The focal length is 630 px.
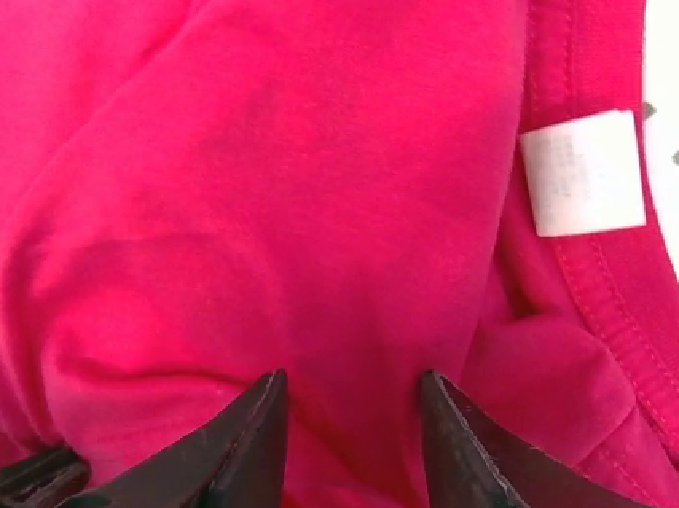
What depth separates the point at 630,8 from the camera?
14.7 cm

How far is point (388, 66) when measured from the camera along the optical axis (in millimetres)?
144

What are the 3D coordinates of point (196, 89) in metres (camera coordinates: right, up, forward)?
(-0.033, 0.038, 0.152)

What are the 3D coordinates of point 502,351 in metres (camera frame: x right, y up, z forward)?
(0.041, -0.025, 0.156)

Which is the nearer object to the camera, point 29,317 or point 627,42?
point 627,42

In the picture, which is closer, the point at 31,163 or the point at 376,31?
the point at 376,31

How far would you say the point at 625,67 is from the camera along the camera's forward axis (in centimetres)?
14.9

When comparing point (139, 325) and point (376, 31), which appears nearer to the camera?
point (376, 31)

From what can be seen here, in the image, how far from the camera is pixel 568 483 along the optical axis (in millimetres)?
81

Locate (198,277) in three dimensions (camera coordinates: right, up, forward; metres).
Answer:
(-0.037, -0.007, 0.167)

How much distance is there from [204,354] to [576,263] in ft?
0.33

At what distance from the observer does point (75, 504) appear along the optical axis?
0.07m

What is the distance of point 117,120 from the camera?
0.16 meters

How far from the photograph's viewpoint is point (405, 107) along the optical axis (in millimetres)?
145

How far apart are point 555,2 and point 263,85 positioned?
0.07 meters

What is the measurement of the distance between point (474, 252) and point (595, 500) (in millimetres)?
81

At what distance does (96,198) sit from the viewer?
0.17m

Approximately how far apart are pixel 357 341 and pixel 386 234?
2.9 cm

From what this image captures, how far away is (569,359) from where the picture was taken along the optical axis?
149 mm

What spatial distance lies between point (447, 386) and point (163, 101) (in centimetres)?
9.5

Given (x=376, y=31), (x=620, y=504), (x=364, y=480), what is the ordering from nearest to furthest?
(x=620, y=504), (x=376, y=31), (x=364, y=480)

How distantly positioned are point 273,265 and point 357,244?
0.075 feet

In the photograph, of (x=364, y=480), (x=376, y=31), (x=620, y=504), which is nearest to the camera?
(x=620, y=504)
